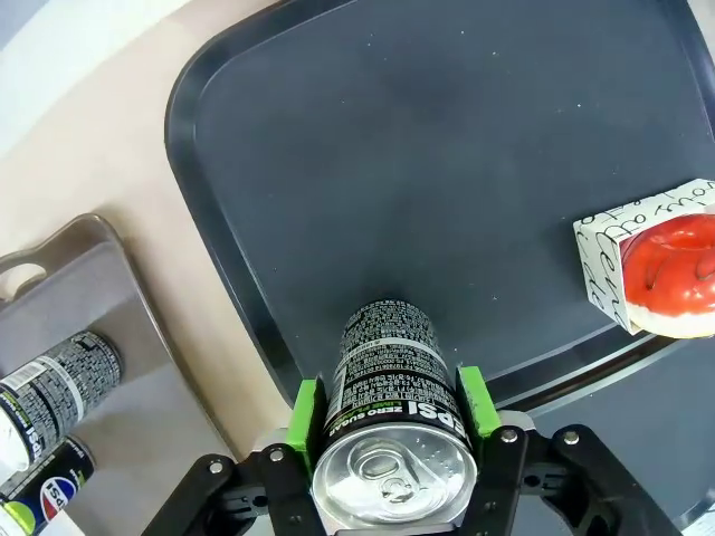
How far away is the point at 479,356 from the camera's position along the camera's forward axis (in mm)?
241

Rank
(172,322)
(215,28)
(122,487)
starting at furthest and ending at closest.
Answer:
1. (122,487)
2. (172,322)
3. (215,28)

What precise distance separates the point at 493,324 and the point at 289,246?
0.129 metres

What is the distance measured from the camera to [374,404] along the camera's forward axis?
0.364 feet

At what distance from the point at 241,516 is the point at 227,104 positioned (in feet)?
0.680

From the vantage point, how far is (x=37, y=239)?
0.790 ft

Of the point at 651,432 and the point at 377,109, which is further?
the point at 651,432

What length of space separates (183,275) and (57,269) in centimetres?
11.7

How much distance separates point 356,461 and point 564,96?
0.699ft

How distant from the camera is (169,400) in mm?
266

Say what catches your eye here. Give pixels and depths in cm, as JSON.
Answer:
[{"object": "slim black Pepsi can", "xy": [389, 374], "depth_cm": 12.5}]

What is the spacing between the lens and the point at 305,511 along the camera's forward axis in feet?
0.261

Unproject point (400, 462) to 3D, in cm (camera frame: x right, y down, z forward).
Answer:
(1.0, 4.8, 10.4)

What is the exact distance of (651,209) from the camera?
18.7 centimetres

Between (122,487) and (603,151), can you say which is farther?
(122,487)

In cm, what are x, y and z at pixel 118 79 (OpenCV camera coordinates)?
(-16.2, -13.7, 20.5)

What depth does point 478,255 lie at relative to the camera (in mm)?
222

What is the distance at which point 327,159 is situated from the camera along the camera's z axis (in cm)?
21.3
